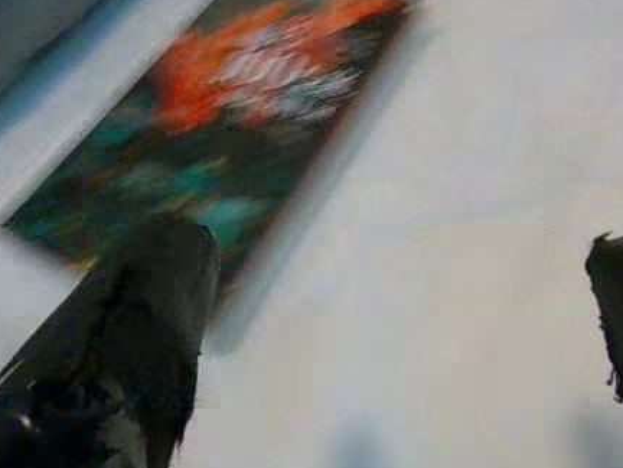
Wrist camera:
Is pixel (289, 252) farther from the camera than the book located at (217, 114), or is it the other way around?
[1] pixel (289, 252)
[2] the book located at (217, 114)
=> 2
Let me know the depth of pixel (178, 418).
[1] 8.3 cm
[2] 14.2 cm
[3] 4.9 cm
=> 1
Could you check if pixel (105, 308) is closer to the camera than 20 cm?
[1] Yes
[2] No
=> 1
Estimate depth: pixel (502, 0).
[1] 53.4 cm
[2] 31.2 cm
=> 2
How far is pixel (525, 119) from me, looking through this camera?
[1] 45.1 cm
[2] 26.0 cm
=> 2
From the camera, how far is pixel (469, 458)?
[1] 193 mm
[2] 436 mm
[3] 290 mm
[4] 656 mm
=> 1
